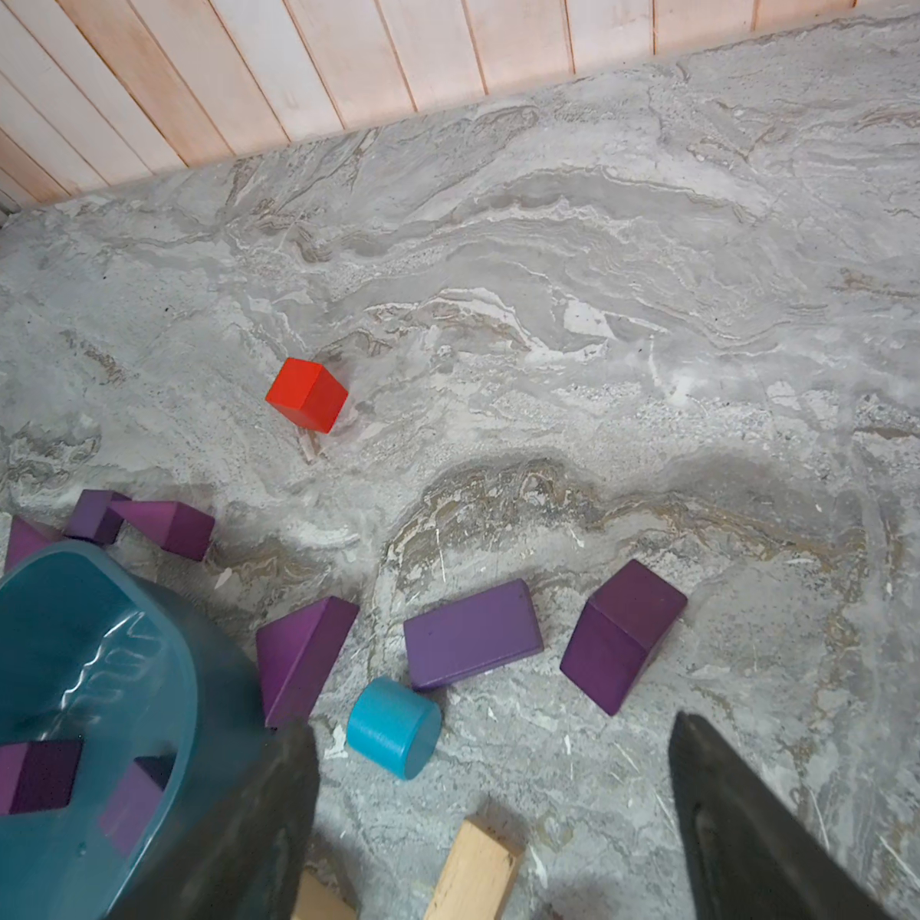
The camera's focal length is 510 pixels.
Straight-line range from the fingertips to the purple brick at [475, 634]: 13.8 cm.
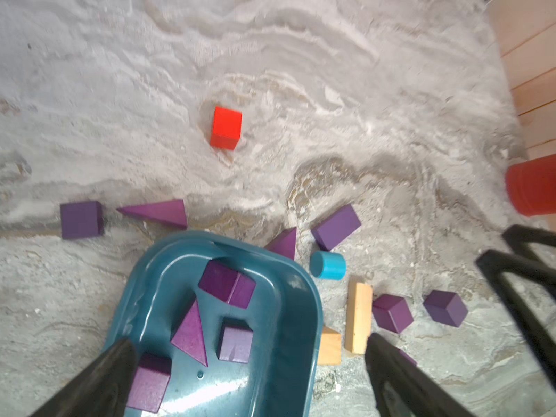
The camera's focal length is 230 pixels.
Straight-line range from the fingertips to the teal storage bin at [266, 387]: 18.5 cm.
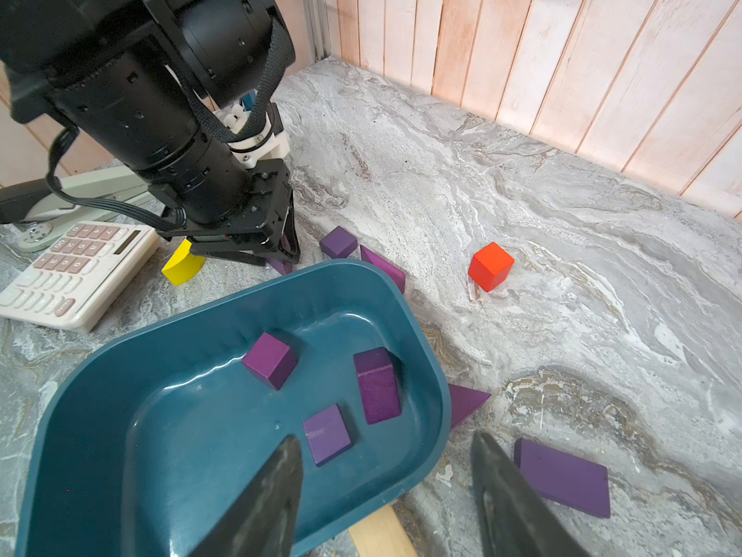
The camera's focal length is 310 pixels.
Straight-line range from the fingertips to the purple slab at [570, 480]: 20.0 cm.
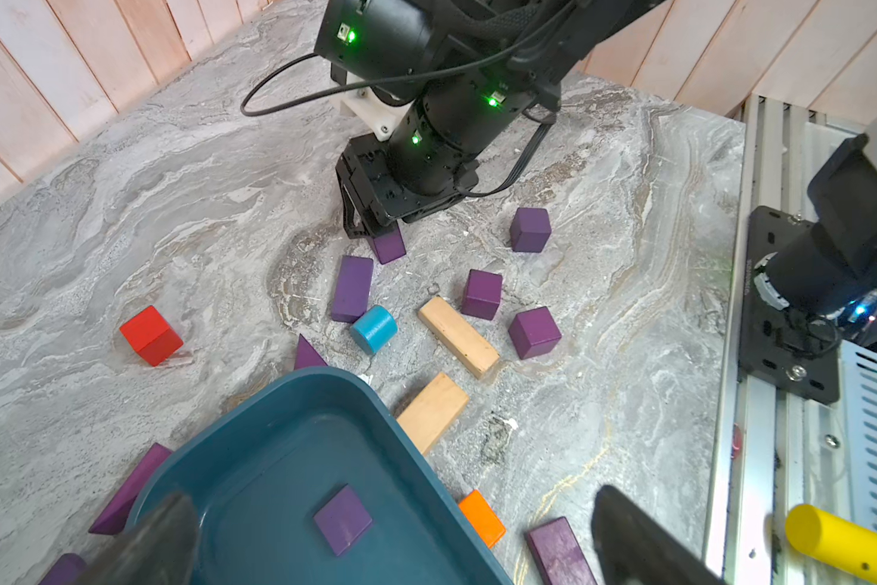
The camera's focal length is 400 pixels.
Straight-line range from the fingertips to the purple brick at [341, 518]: 20.1 cm.
